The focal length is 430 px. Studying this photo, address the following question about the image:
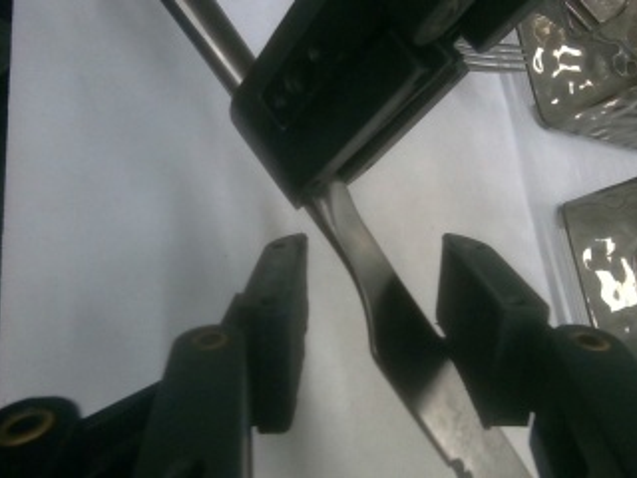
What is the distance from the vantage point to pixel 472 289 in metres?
0.08

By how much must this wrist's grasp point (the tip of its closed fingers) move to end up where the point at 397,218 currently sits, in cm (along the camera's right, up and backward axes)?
(1.8, 1.5, -6.1)

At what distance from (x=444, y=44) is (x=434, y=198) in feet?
0.38

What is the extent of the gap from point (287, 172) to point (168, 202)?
0.197ft

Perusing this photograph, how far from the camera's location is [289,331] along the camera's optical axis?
0.233ft

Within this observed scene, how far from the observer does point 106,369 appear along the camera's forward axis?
11.0 cm

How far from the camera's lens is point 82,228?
0.381ft

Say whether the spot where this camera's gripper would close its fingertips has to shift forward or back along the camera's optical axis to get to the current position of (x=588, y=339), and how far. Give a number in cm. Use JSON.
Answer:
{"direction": "back", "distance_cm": 4.6}

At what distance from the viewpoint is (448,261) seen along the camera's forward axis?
0.09 metres

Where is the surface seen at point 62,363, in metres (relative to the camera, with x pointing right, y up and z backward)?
(-0.062, -0.030, -0.106)

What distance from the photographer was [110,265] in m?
0.12

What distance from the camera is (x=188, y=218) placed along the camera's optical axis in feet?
0.43

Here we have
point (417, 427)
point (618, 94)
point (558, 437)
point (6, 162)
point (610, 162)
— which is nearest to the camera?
point (558, 437)

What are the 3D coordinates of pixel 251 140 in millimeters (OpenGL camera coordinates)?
(-13, 19, -85)

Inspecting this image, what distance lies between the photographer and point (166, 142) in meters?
0.13

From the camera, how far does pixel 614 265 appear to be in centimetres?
20.7

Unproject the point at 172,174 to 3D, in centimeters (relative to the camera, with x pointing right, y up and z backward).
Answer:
(-4.4, 1.9, -13.1)

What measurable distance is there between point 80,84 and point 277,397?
10.7 centimetres

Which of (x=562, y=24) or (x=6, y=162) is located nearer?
(x=6, y=162)

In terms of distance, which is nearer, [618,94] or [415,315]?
[415,315]

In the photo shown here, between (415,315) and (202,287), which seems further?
(202,287)

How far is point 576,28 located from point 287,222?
0.648ft

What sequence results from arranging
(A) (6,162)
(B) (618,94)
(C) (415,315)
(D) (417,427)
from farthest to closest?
(B) (618,94) → (D) (417,427) → (A) (6,162) → (C) (415,315)

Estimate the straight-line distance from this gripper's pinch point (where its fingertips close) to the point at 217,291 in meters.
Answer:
0.05

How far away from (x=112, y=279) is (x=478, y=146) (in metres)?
0.17

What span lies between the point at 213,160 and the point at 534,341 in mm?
106

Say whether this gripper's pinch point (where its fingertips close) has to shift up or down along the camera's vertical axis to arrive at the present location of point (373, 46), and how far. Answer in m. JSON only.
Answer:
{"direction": "up", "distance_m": 0.036}
